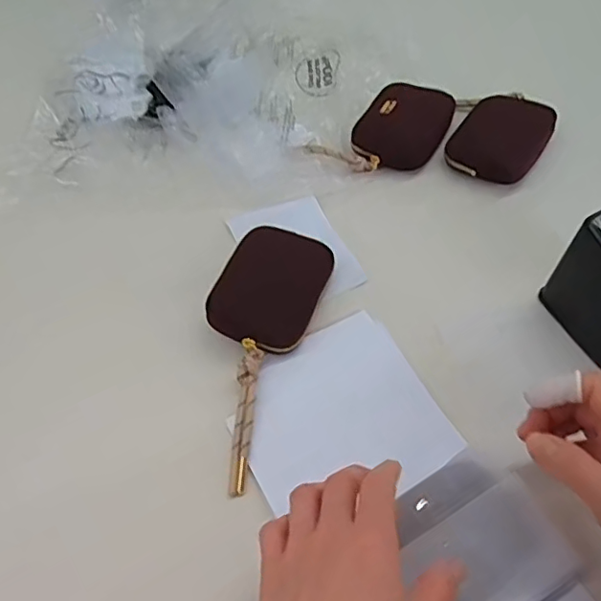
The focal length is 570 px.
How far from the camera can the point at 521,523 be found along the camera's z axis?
328 mm

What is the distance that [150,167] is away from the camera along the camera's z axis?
57.0cm

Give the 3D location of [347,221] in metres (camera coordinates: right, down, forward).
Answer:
(0.044, -0.072, 0.524)

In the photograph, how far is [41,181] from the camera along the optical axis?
56.8cm

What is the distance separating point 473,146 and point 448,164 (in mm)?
28

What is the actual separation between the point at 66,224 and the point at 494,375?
400 mm

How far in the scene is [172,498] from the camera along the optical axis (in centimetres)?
41.8

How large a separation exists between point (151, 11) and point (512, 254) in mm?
540

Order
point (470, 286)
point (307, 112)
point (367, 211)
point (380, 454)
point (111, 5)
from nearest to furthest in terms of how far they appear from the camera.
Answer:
point (380, 454)
point (470, 286)
point (367, 211)
point (307, 112)
point (111, 5)

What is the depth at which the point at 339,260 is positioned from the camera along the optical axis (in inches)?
19.28

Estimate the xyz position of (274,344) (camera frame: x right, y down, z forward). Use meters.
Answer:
(-0.020, 0.034, 0.438)

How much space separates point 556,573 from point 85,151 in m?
0.553

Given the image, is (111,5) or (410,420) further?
(111,5)

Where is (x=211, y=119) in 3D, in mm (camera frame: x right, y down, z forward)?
(-85, -174, 562)

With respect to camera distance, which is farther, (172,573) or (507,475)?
(172,573)

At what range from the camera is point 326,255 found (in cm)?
48.7

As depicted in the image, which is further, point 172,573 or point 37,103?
point 37,103

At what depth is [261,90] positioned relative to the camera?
62.6 centimetres

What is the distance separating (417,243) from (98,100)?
0.396 metres

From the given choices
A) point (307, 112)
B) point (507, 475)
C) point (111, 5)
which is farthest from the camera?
point (111, 5)

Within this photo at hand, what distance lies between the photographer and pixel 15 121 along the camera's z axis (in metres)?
0.629

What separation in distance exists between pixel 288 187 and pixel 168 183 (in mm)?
117

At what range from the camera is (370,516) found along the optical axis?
0.915 feet
